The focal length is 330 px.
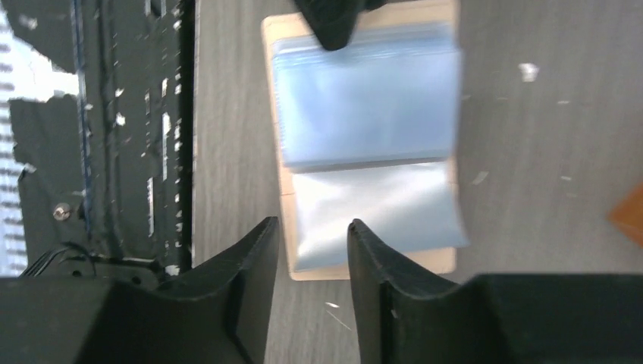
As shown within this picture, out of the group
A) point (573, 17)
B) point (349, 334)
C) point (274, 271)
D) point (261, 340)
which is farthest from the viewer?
point (349, 334)

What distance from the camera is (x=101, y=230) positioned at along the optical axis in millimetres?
214

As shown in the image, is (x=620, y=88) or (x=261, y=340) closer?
(x=261, y=340)

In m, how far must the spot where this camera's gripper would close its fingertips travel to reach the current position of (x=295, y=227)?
0.052

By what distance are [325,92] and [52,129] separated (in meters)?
0.171

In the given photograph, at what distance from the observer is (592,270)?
204 millimetres

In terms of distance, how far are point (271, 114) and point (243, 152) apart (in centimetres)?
2.9

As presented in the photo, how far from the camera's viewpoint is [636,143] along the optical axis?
0.614ft

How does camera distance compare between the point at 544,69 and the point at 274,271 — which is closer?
the point at 274,271

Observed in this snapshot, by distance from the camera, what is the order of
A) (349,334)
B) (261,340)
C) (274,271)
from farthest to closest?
(349,334) → (274,271) → (261,340)

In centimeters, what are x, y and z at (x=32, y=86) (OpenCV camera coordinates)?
(-17.2, -6.0, 19.5)

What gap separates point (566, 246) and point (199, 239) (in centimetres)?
23.2

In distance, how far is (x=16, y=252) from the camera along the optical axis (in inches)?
8.61

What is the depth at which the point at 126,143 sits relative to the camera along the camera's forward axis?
0.664 feet

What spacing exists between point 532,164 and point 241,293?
7.56 inches

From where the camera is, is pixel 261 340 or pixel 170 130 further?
pixel 170 130

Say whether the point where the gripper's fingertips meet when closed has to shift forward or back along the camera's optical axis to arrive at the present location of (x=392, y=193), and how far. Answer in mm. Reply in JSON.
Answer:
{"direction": "forward", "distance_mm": 46}

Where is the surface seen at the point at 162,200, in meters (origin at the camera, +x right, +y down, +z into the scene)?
(-0.100, 0.009, 0.210)

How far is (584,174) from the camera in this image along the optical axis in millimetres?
192

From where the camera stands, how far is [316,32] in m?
0.130

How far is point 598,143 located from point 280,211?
192 millimetres

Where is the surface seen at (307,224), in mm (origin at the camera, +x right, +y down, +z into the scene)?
(-6, 23, 197)

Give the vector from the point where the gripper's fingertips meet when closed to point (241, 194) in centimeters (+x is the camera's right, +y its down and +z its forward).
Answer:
(-4.5, -1.3, 5.7)

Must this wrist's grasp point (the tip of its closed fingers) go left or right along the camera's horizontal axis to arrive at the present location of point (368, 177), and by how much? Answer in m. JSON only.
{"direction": "right", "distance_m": 0.033}

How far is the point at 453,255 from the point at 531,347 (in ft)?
0.622

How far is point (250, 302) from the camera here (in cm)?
7.8

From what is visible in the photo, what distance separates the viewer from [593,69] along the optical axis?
180mm
